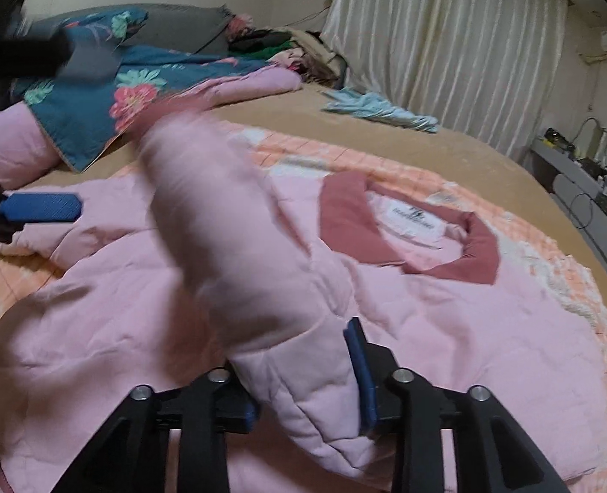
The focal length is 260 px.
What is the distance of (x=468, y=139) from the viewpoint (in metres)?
1.09

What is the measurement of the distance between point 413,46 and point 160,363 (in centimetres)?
269.6

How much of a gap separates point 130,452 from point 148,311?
0.13 m

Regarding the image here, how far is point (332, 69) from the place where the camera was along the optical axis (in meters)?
1.78

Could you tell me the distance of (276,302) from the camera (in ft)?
0.24

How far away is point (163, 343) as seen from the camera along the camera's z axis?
0.460ft

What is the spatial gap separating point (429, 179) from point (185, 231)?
477 mm

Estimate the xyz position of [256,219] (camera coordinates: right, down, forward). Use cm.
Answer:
(-1.4, -0.8, 7.9)

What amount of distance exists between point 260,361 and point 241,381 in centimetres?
1.1

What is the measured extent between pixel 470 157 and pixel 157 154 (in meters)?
0.99

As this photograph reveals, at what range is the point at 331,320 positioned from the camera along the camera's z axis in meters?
0.08

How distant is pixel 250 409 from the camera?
0.07 m

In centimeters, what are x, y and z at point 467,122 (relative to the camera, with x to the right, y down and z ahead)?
(154.1, -120.5, 194.1)

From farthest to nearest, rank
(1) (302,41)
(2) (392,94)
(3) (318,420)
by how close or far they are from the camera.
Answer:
(2) (392,94)
(1) (302,41)
(3) (318,420)

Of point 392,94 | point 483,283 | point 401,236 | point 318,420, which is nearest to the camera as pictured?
point 318,420

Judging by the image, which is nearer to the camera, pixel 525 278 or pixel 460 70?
pixel 525 278

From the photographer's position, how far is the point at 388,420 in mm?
59

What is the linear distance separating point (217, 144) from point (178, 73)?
0.73 meters

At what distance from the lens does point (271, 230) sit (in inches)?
3.15

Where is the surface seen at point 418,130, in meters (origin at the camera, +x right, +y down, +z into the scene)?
(0.452, -0.467, 0.900)

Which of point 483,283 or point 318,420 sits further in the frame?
point 483,283

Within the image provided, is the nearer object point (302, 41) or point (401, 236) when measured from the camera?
point (401, 236)

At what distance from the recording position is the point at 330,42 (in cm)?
189.2
